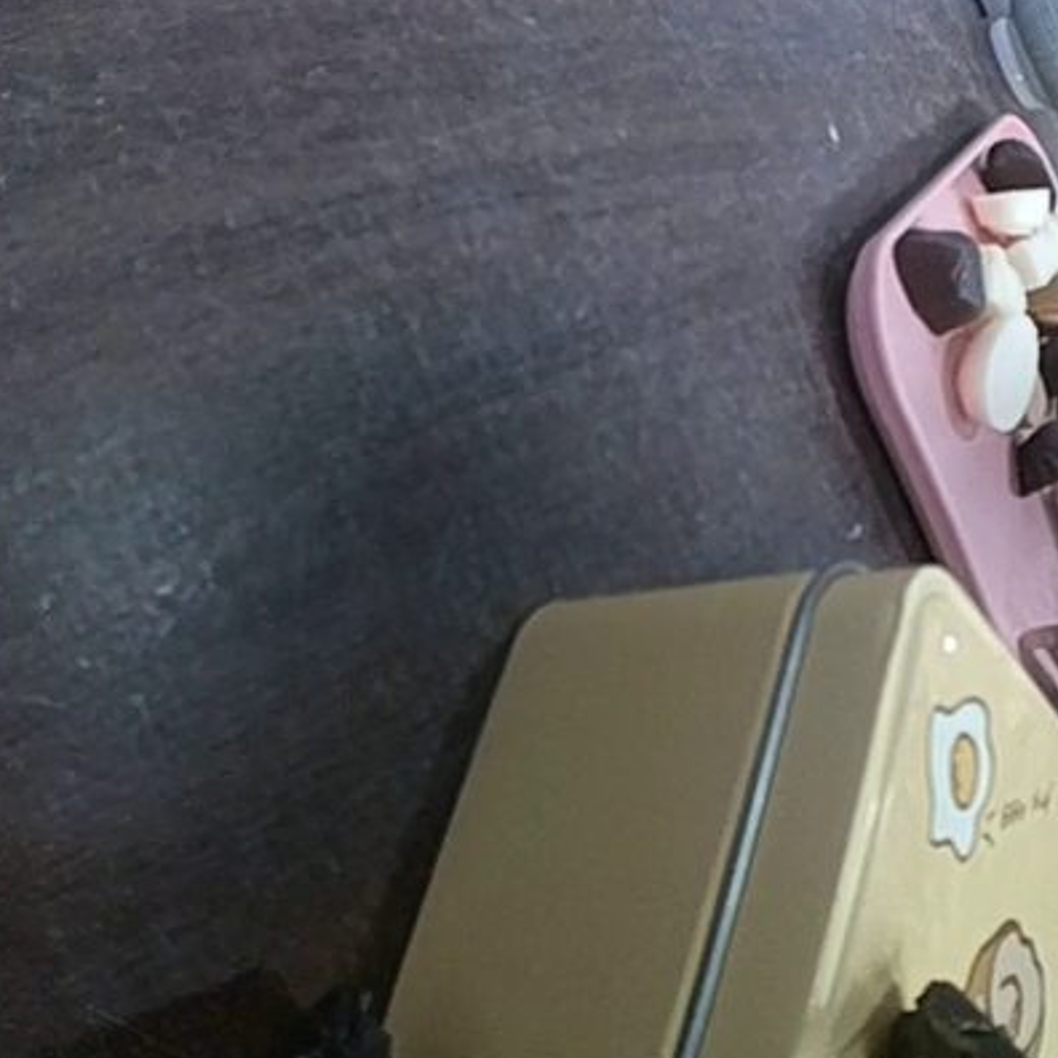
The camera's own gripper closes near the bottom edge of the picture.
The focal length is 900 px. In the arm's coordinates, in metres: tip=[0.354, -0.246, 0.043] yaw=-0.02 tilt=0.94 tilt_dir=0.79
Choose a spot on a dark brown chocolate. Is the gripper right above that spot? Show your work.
Dark brown chocolate: at (939, 263)
Spot straight below the gripper: (642, 1035)
Offset right in the picture ≈ 0.131 m
Offset up in the picture ≈ 0.161 m
Picture right, in the arm's axes = (cos(yaw), sin(yaw)) = (cos(-0.02), sin(-0.02)) = (1.000, -0.020)
Picture up, in the arm's axes = (-sin(yaw), cos(yaw)) = (0.020, 1.000)
Move = offset right × picture right + offset up × picture up = 0.131 × (1.000, -0.020) + 0.161 × (0.020, 1.000) = (0.134, 0.158) m
Goal = tip + move = (0.354, -0.246) + (0.134, 0.158) = (0.488, -0.088) m
Distance to move = √(0.134² + 0.158²) = 0.207 m
Lined up (within 0.02 m)? 0.207 ≥ 0.02, so no
